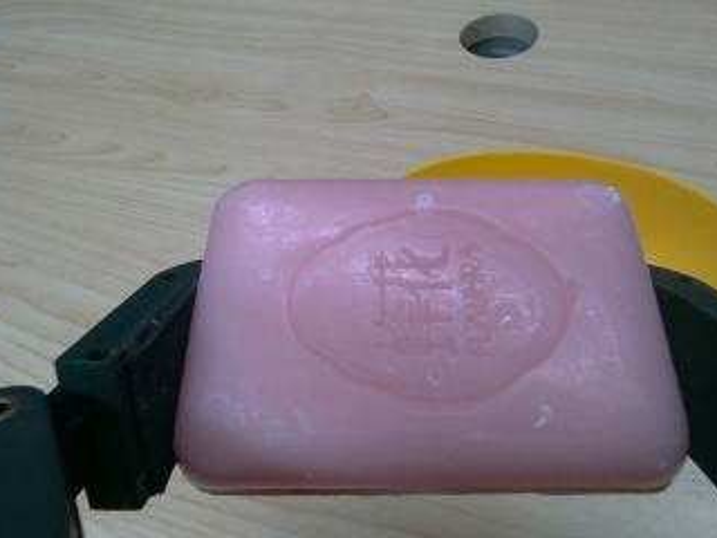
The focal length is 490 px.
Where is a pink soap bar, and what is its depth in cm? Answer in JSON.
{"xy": [431, 337], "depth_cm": 7.1}
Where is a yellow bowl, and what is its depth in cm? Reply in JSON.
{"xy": [711, 225], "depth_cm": 15.8}
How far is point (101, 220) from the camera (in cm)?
27.8
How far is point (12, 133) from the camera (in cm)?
34.0
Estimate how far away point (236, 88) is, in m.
0.327
